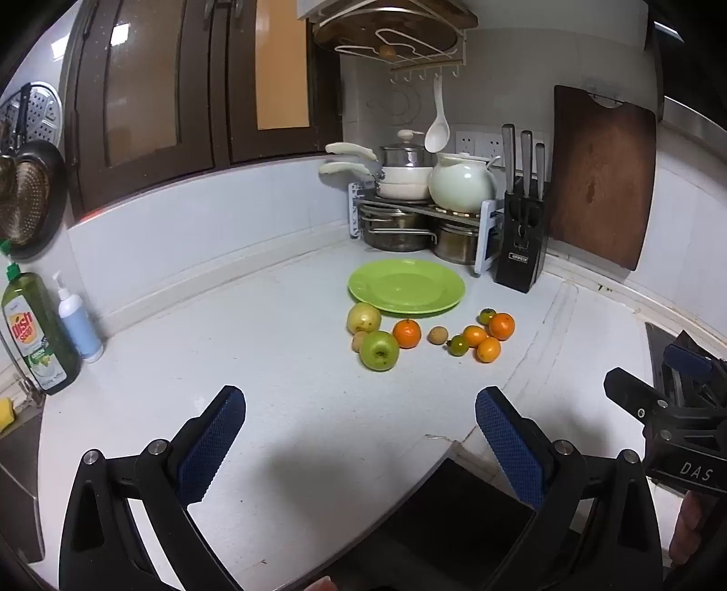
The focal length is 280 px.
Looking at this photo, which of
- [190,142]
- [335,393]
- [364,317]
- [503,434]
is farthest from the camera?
[190,142]

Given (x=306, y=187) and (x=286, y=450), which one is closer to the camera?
(x=286, y=450)

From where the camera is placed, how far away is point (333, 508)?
0.662 ft

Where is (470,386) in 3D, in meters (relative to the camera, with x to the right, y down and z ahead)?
(0.138, 0.097, 0.319)

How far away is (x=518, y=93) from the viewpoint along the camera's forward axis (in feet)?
1.484

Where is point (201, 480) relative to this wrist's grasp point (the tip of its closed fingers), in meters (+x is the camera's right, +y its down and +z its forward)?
(-0.049, 0.019, -0.066)

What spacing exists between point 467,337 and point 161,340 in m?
0.516

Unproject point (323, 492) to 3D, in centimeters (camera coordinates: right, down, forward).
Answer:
(-3.4, 16.9, 21.6)

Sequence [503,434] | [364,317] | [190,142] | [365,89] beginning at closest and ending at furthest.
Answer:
[503,434]
[364,317]
[190,142]
[365,89]

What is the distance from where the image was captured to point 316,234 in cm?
72.7

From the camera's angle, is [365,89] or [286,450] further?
[365,89]

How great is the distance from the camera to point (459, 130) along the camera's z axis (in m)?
0.626

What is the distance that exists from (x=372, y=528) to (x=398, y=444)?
9.3 centimetres

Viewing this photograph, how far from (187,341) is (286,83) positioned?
0.690 meters

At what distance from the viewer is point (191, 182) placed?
0.466 metres

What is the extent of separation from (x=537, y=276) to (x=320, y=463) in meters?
0.592

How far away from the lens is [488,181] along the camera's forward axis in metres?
0.499

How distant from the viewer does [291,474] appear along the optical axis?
230 millimetres

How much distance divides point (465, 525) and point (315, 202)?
74.2 cm

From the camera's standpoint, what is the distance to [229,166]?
56.2cm

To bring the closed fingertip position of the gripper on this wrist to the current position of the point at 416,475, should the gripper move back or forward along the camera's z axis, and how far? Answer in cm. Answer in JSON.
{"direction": "forward", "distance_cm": 9.7}

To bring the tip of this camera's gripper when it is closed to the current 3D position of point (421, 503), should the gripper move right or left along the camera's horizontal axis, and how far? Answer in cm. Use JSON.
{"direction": "right", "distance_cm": 5.9}

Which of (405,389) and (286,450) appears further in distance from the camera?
(405,389)

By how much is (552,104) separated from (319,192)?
656 mm

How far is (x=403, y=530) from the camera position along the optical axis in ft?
0.623

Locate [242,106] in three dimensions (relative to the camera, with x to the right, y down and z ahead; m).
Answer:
(-0.289, -0.495, 0.507)

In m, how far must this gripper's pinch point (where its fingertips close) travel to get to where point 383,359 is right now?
0.208
